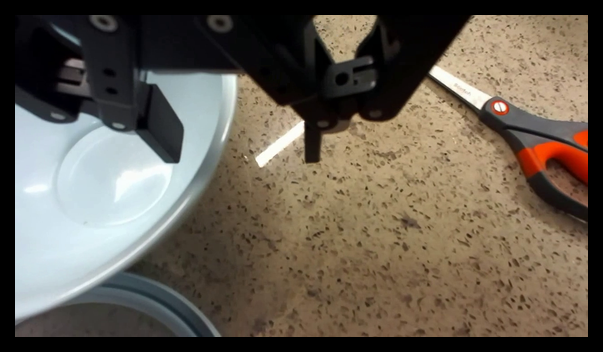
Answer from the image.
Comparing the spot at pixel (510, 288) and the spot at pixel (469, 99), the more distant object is the spot at pixel (469, 99).
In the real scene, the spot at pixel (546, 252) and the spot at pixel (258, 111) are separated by 8 inches, point to point.
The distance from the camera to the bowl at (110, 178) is 8 inches.
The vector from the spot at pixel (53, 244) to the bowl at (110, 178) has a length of 2 inches.
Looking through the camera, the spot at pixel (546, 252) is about 8 inches away.
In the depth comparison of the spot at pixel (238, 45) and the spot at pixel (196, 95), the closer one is the spot at pixel (238, 45).
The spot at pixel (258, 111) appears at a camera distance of 9 inches.
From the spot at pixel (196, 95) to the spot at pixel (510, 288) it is 8 inches.
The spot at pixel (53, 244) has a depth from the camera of 7 inches.
